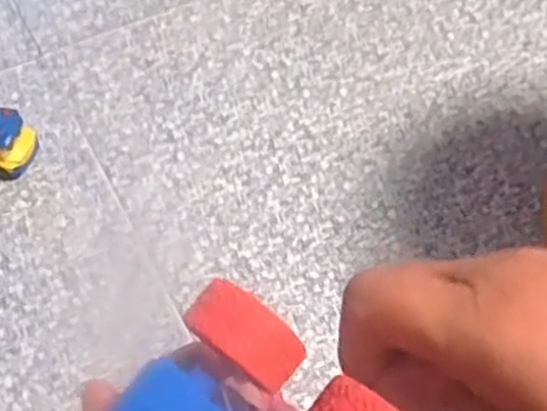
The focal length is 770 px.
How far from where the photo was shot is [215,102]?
2.753 feet

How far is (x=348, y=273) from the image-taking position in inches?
29.06

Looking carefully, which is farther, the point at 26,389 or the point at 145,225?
the point at 145,225

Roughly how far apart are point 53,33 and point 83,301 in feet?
1.118

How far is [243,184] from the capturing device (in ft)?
2.574

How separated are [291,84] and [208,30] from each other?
12.0 cm

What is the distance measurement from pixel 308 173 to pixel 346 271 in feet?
0.385

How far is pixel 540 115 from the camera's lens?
2.846ft

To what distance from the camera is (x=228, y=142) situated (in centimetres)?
81.1

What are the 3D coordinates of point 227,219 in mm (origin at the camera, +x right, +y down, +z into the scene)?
(-46, 14, 761)

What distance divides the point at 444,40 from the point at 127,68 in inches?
14.42

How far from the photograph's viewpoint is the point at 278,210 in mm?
772

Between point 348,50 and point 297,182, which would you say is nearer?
point 297,182

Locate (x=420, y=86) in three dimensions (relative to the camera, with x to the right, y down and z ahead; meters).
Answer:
(0.163, -0.132, 0.878)

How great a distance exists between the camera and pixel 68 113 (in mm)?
818

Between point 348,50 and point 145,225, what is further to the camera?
point 348,50

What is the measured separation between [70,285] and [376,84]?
0.403 meters

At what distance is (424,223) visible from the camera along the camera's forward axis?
77.8cm

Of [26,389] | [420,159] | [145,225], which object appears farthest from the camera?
[420,159]

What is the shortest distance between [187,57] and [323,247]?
278 millimetres

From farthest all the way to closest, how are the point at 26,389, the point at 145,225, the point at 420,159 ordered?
the point at 420,159 > the point at 145,225 > the point at 26,389

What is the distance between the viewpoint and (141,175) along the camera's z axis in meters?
0.779

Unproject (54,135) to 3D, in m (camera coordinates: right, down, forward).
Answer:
(-0.229, -0.073, 0.800)
